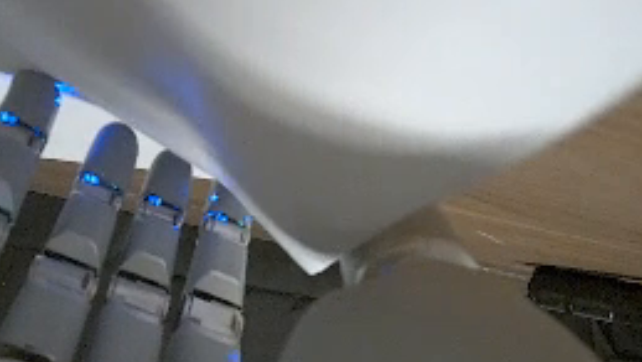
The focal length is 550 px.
Please tell me the depth of the spot at pixel x=615, y=254 as seen from the camera.
Answer: ~31.0 centimetres
Checking: how far is the spot at pixel x=251, y=311 from my camera right now?
Answer: ~84.2 centimetres
Find the distance between the spot at pixel x=578, y=167 and the camera.
Answer: ~16.4 centimetres
How far into the scene is the spot at pixel x=578, y=152, counting from the camera?
Answer: ~15.3 centimetres
Roughly how far is the spot at pixel x=578, y=167 from the spot at pixel x=251, y=311 in the actual scene?
Answer: ~72.6 centimetres
Could you work out the distance between the spot at pixel x=578, y=152 and the spot at pixel x=615, y=254?
Answer: ~18.2 centimetres
